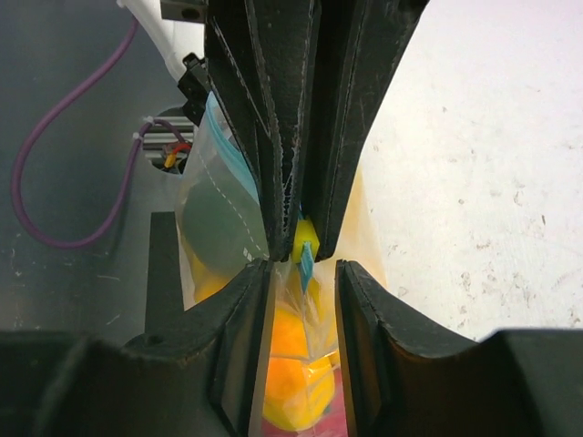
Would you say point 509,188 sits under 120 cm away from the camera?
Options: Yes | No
Yes
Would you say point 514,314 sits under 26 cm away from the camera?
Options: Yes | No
No
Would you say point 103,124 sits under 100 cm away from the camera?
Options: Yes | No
Yes
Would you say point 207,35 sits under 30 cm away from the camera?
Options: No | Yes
Yes
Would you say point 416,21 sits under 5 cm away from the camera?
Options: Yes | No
No
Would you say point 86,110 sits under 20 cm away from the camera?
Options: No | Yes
No
